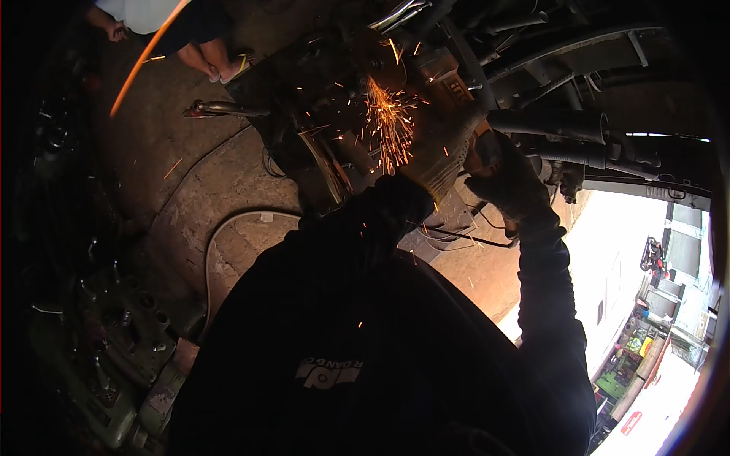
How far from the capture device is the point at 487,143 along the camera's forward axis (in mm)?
261

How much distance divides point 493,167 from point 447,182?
0.287 ft

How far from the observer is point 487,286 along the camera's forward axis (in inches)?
69.49

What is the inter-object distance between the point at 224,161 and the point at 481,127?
4.392 ft

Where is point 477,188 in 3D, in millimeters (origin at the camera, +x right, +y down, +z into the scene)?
(150, -64, 297)

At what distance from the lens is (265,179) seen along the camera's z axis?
1185 millimetres

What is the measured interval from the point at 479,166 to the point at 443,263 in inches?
50.49

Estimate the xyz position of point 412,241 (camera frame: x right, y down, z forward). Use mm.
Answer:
(149, 22, 821)

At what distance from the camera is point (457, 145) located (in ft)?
0.76

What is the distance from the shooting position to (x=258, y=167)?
3.803ft

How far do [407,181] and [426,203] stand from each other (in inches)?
1.27

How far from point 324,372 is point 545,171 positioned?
684mm

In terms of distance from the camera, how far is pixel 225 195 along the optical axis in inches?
45.55

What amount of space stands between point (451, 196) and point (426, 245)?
0.20m

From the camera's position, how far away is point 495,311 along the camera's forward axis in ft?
6.43

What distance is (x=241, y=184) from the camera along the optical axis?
1.16 meters

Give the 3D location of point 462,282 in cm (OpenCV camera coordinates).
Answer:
(68.0, 34.9, 161.2)

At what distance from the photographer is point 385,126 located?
0.32 m
